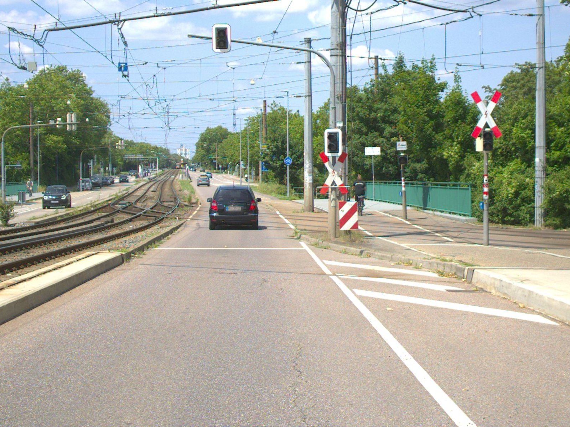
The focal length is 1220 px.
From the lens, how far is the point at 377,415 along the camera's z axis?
846 centimetres

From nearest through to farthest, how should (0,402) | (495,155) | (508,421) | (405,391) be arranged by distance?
1. (508,421)
2. (0,402)
3. (405,391)
4. (495,155)

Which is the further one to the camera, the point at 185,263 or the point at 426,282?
the point at 185,263

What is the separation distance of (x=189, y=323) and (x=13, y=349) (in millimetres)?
2780

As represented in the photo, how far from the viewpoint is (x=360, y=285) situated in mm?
20026

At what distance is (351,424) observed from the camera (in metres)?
8.07

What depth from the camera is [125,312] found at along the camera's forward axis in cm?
1537

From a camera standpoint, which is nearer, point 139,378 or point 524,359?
point 139,378

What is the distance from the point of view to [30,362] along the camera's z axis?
1077 cm

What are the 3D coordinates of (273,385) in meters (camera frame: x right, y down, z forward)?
(-0.09, 1.36, 9.69)

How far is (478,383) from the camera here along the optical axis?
9926mm

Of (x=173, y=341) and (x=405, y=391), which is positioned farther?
(x=173, y=341)

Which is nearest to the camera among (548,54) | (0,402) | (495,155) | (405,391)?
(0,402)

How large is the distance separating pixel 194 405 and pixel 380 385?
1.68m

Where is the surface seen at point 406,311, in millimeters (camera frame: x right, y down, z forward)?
(1562, 1248, 15697)

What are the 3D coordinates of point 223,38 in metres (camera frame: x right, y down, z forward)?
(-1.75, -4.91, 34.41)

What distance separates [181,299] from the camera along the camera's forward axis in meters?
17.2

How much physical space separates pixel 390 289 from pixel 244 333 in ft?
21.0

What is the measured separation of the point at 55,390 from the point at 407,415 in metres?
2.74

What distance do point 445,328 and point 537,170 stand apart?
31328 millimetres

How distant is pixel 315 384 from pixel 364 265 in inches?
610

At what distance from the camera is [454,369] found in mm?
10644

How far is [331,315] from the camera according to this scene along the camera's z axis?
49.6 ft
